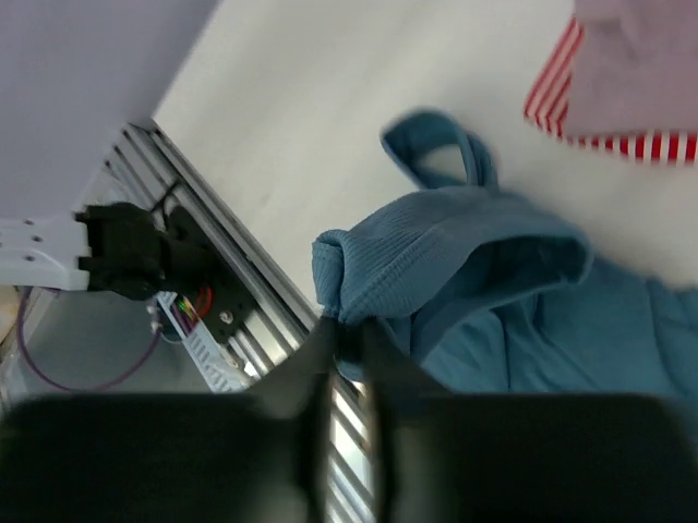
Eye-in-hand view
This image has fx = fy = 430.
Operator: Please report the distance between the fingertips and the striped cloth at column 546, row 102. In inches, please. Digits only.
Robot: 11.4
